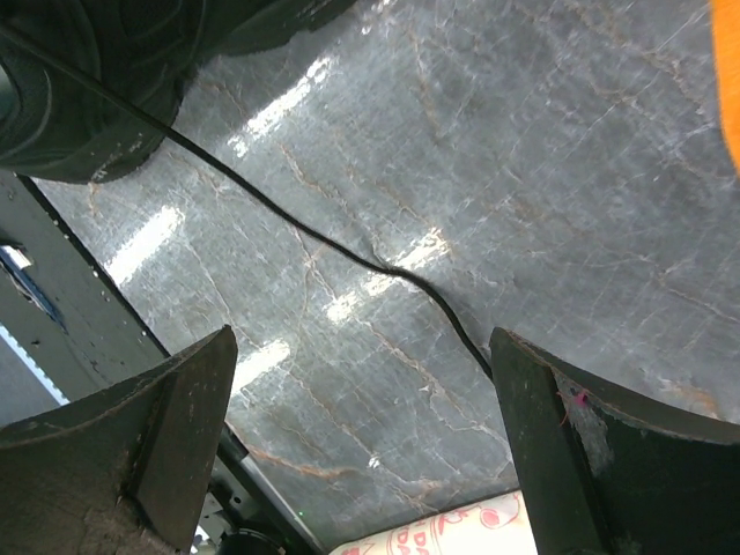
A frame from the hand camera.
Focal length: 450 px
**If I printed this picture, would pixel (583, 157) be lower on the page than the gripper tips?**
no

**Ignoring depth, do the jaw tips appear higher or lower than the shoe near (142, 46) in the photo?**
lower

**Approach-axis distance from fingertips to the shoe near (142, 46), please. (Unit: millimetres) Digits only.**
99

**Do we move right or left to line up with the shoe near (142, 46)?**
left

